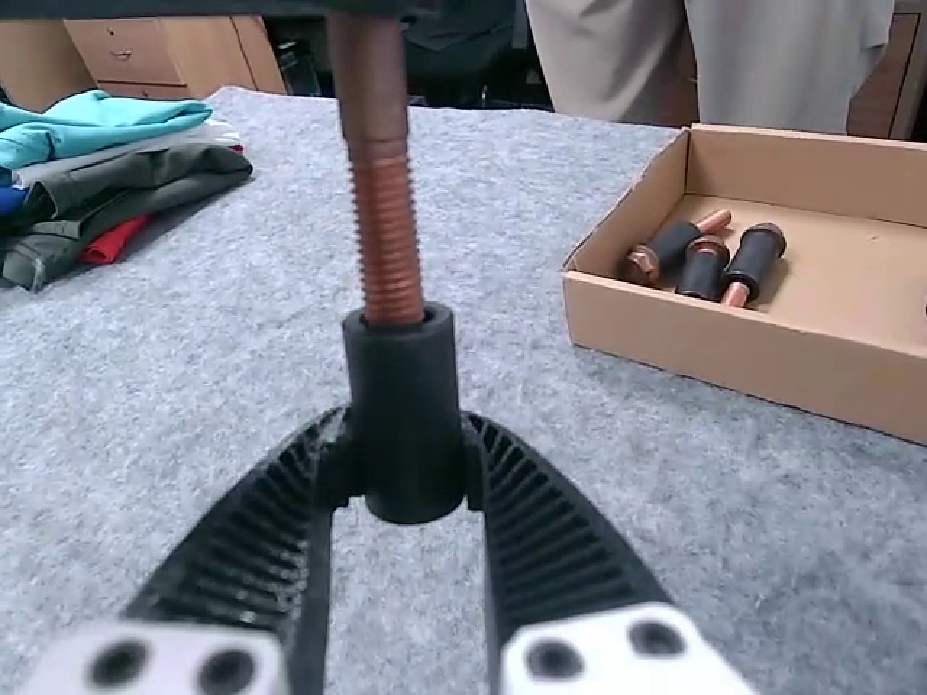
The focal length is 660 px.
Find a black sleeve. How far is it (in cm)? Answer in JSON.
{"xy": [403, 411], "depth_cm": 11.5}
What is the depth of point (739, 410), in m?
0.251
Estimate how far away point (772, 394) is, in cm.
25.0
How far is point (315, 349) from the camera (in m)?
0.327
